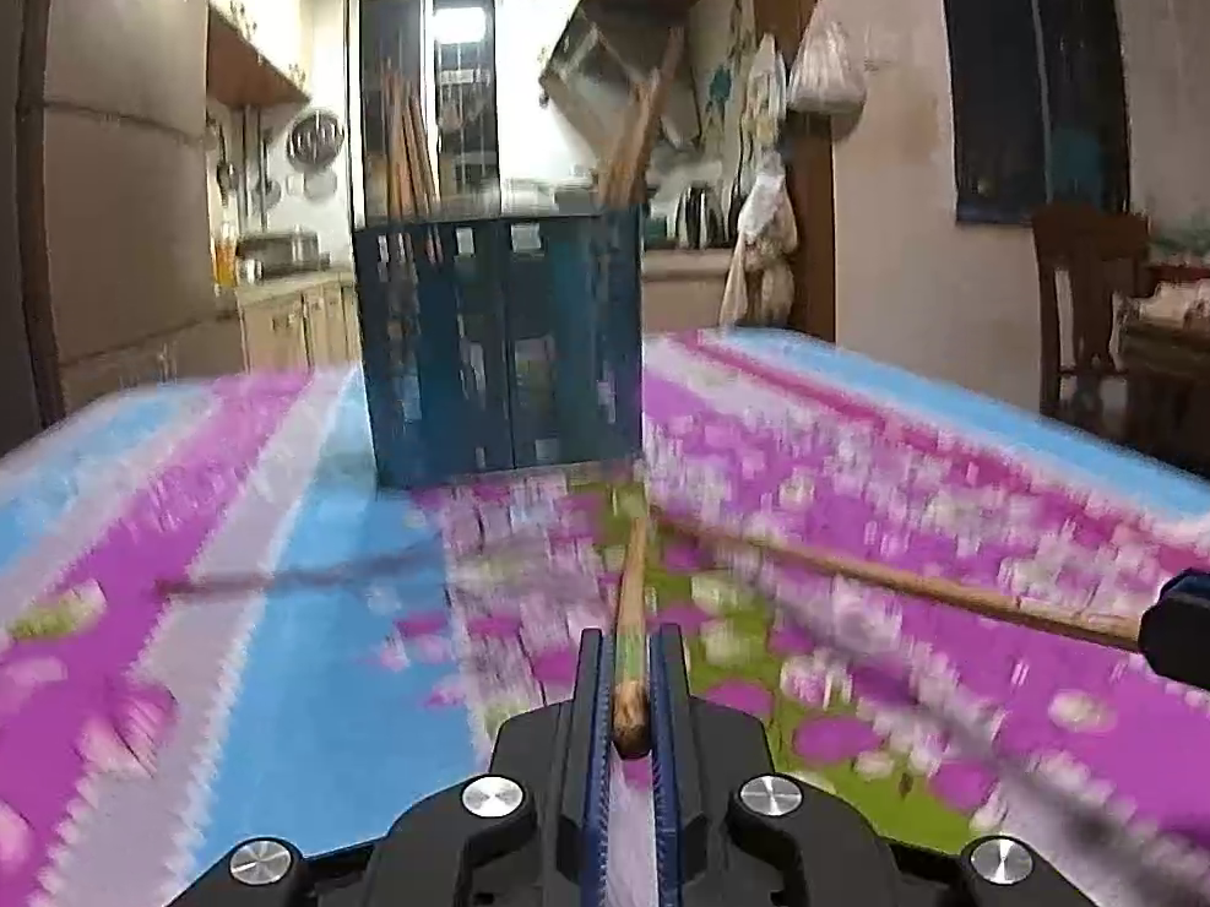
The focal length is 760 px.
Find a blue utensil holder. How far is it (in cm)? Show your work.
Position in the image: (502, 326)
Opposite edges: (363, 357), (639, 338)
Span in the image = sqrt((639 - 363)**2 + (357 - 338)**2) = 277 px
Physical span ~ 14.2 cm
Distance = focal length * physical span / span in the image = 760 * 14.2 / 277 = 39.0 cm
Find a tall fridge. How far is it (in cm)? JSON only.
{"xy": [72, 5], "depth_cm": 67.4}
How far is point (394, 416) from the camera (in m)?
0.368
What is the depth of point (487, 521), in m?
0.336
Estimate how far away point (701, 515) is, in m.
0.334
